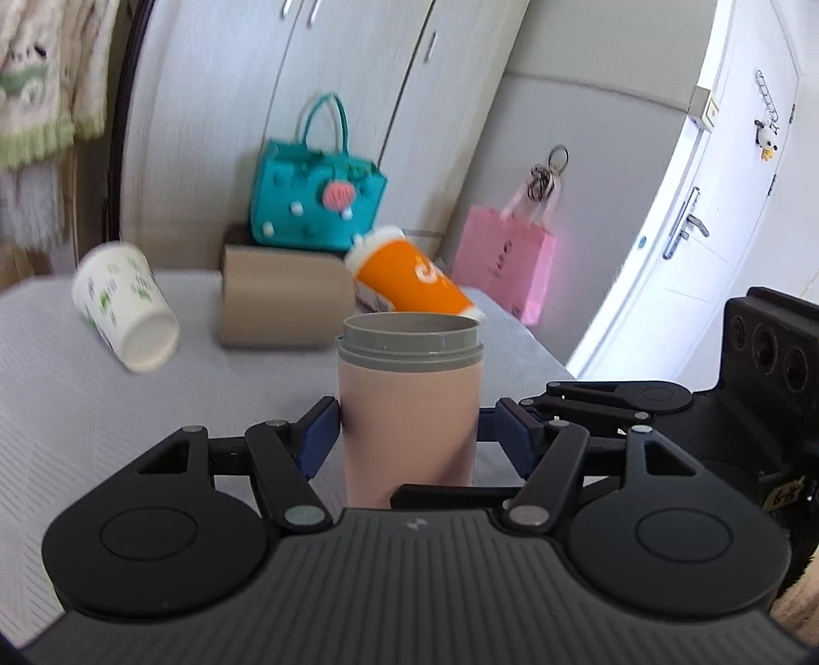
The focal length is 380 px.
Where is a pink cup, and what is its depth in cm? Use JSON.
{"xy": [410, 370], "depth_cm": 12.8}
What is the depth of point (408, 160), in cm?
109.1
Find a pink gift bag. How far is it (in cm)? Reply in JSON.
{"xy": [504, 252], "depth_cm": 103.8}
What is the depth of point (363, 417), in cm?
13.6
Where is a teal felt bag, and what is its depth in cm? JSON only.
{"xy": [314, 199], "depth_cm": 78.9}
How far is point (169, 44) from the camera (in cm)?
54.1
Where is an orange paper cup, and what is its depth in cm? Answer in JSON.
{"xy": [399, 278], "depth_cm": 35.8}
